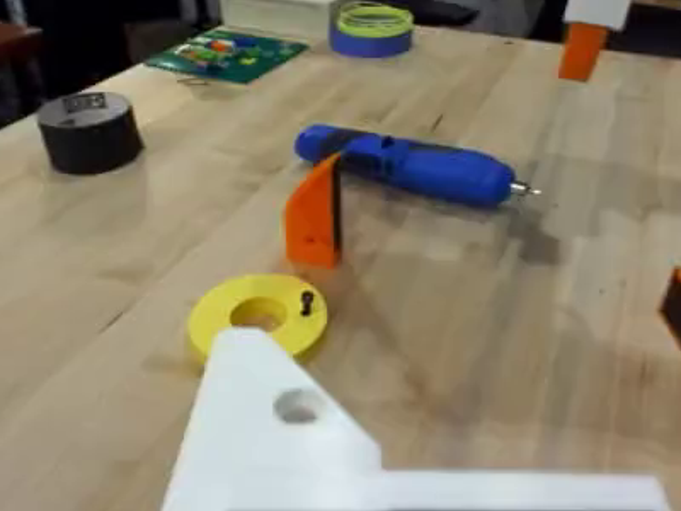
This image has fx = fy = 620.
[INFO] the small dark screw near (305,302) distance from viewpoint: 40 cm
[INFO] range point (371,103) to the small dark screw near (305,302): 39 cm
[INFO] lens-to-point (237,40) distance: 89 cm
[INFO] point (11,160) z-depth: 62 cm
